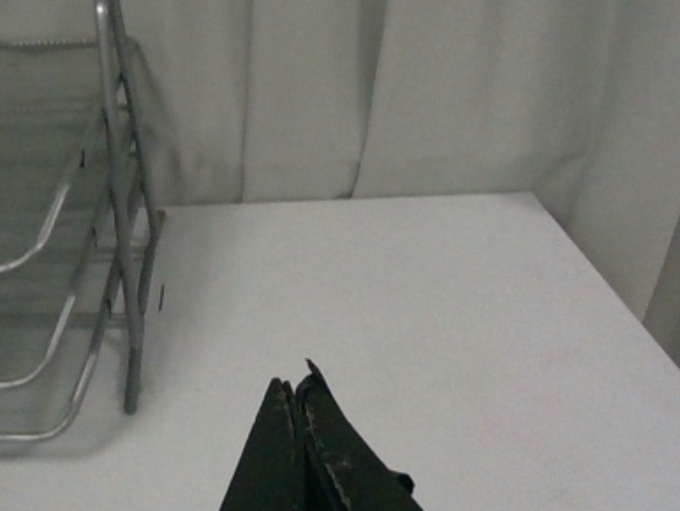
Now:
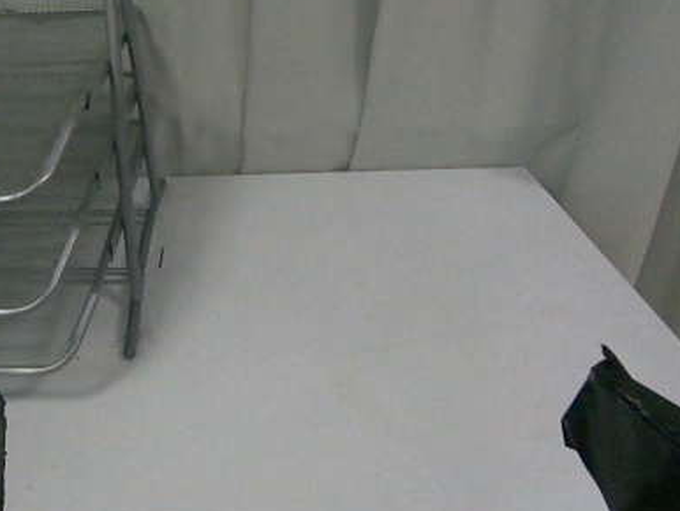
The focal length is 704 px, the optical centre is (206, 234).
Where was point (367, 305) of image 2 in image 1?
[373, 351]
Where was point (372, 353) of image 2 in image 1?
[379, 405]
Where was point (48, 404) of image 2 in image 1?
[47, 466]
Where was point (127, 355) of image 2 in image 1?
[128, 410]
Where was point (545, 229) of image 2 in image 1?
[554, 263]
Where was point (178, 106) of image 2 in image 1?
[177, 137]
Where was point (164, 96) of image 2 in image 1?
[162, 127]
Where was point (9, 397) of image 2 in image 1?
[7, 459]
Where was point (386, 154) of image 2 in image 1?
[390, 181]
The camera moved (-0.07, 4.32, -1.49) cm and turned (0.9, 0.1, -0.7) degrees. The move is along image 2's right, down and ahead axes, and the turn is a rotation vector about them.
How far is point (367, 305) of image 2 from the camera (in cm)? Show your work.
In image 1: (373, 351)
Lens distortion: small
Without the rotation = (373, 351) rotated by (-0.9, -0.1, 0.7) degrees = (371, 364)
Shift in y = 364 - 305 = 59 px
Pixels from centre = 364 - 234 = 130 px
Depth = (focal length * move down - pixels from centre * move ahead) / shift = (704 * 4.32 - 130 * (-1.49)) / 59 = (3041.28 - (-193.7)) / 59 = 3234.98 / 59 = 54.8 cm
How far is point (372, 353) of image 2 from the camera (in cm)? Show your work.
In image 1: (379, 405)
Lens distortion: small
Without the rotation = (379, 405) rotated by (-0.9, -0.1, 0.7) degrees = (376, 419)
Shift in y = 419 - 353 = 66 px
Pixels from centre = 419 - 234 = 185 px
Depth = (focal length * move down - pixels from centre * move ahead) / shift = (704 * 4.32 - 185 * (-1.49)) / 66 = (3041.28 - (-275.65)) / 66 = 3316.93 / 66 = 50.3 cm
